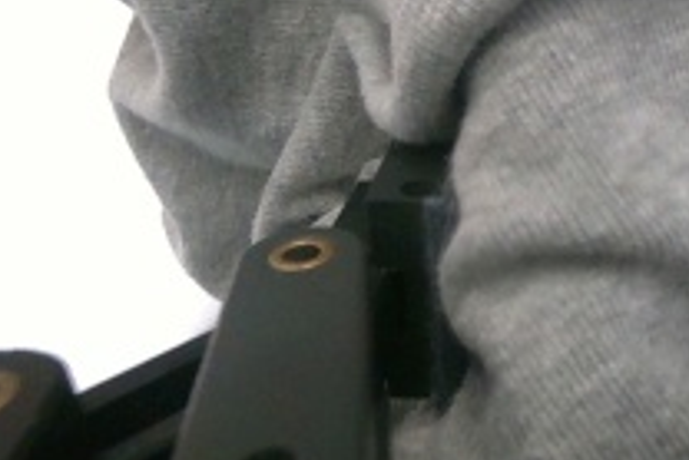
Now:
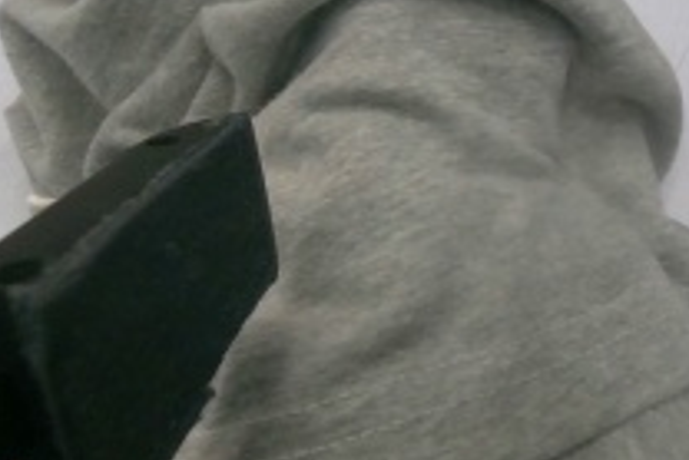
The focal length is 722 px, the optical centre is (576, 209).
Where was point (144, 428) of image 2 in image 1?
on the gripper
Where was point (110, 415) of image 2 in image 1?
on the gripper
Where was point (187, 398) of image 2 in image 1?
on the gripper
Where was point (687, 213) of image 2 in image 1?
out of view
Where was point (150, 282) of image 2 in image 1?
on the gripper
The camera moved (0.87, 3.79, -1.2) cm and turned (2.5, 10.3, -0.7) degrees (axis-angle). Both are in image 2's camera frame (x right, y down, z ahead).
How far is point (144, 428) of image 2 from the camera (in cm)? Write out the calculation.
In image 1: it moves with the camera, so can't triangulate
Depth ≈ 6.7 cm
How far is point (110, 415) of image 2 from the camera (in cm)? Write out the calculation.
In image 1: it moves with the camera, so can't triangulate
Depth ≈ 6.2 cm
